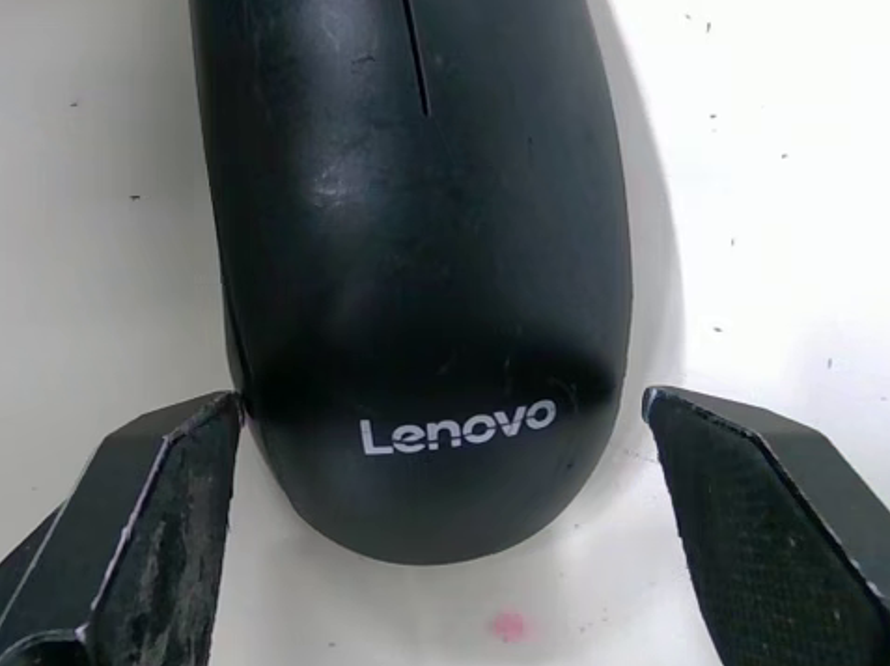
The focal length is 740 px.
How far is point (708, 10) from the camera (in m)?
0.134
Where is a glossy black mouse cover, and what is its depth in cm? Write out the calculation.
Location: (413, 138)
Endpoints: (221, 254), (623, 208)
Size in pixels = sqrt((623 - 221)^2 + (254 - 208)^2) = 405 px
Real size: about 5.8 cm
Depth = focal length * real size / size in pixels = 740 * 5.8 / 405 = 10.6 cm
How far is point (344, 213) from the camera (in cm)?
9.5
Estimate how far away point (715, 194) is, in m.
0.129
